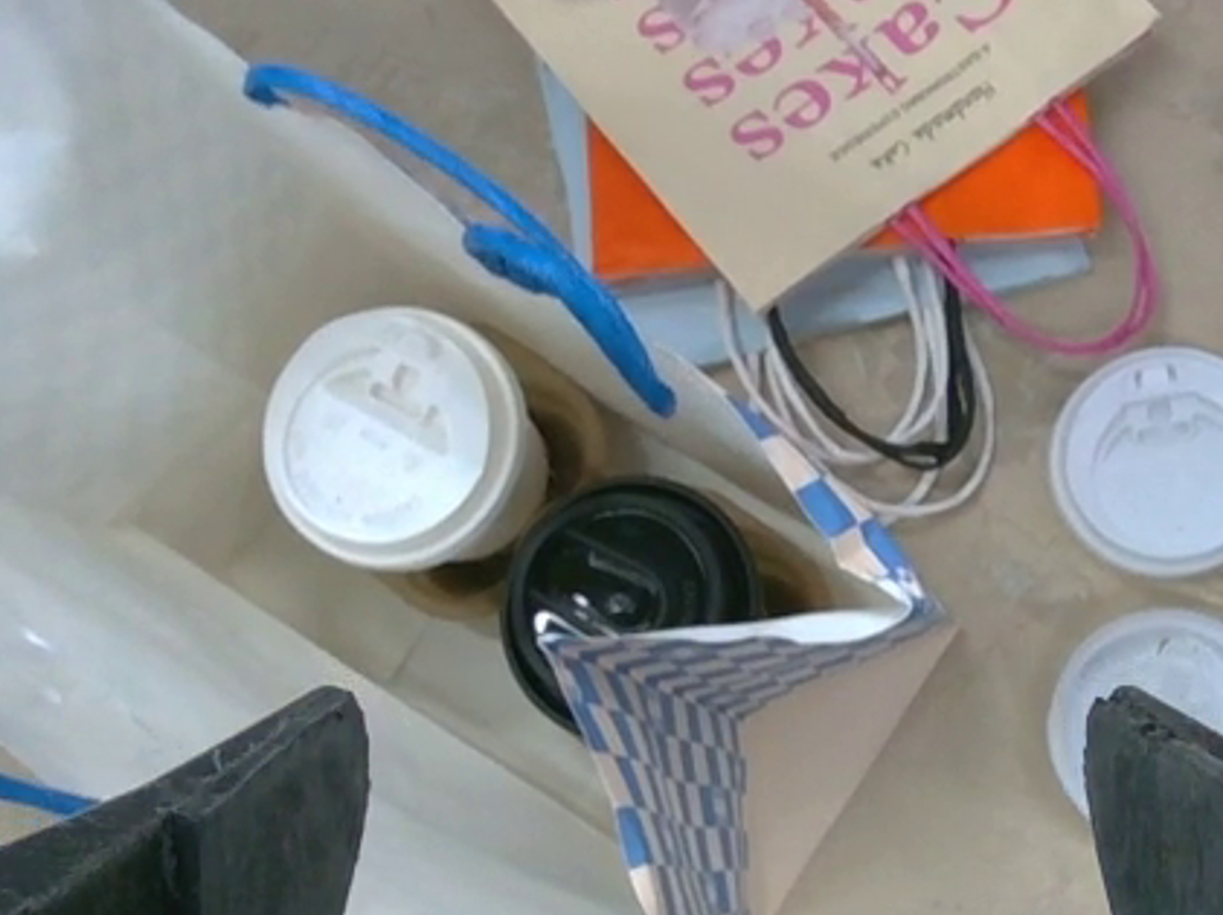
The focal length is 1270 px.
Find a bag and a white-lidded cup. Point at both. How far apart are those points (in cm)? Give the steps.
Bag: pixel (33, 242), depth ≈ 34.0 cm
White-lidded cup: pixel (402, 445), depth ≈ 41.2 cm
Difference across the image ≈ 9.5 cm
Depth difference = 41.2 − 34.0 = 7.2 cm
Straight-line distance = √(difference across the image² + depth difference²) = √(9.5² + 7.2²) = 11.9 cm
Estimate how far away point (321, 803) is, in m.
0.132
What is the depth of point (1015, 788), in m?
0.497
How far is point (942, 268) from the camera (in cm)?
50.2
